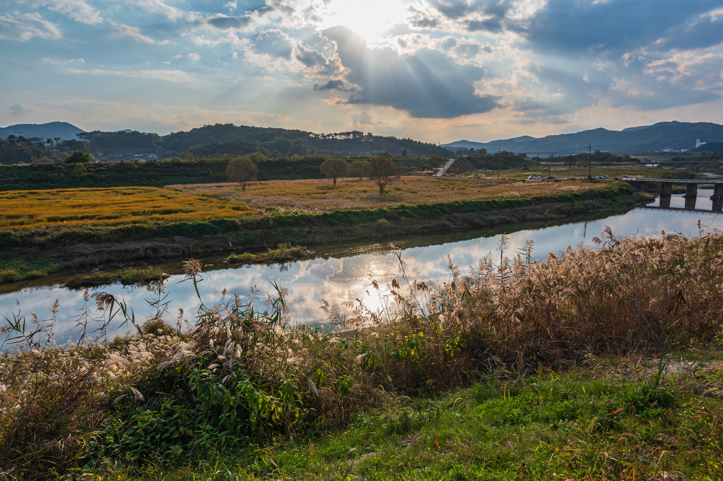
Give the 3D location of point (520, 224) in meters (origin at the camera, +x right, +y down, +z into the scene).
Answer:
(16.01, -1.64, 35.72)

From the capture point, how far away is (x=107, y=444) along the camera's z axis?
153 inches

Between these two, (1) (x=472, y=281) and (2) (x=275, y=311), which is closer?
(2) (x=275, y=311)

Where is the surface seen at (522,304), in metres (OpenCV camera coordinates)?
(2.72, 1.08, 6.00)

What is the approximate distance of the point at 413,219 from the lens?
1319 inches

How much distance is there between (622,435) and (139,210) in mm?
36255

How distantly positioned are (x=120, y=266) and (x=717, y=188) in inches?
3138

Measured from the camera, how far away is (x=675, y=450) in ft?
9.99

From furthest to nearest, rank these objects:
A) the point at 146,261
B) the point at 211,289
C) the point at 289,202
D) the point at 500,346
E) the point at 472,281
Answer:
the point at 289,202
the point at 146,261
the point at 211,289
the point at 472,281
the point at 500,346

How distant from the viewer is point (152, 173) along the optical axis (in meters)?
72.7

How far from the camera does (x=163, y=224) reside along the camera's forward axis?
86.1 feet

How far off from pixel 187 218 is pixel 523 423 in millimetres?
29235

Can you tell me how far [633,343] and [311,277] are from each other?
48.3ft

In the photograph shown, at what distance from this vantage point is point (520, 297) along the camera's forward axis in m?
5.99

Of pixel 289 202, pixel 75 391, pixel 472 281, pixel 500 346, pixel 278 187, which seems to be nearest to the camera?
pixel 75 391

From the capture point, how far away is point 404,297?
6707mm

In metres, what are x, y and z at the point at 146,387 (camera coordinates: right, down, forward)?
(-2.77, 1.90, 4.57)

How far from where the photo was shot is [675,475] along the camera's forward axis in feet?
8.84

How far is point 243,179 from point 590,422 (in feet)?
197

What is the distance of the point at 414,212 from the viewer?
34688 millimetres

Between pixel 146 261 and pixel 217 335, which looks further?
pixel 146 261

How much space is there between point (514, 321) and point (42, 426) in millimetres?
5979
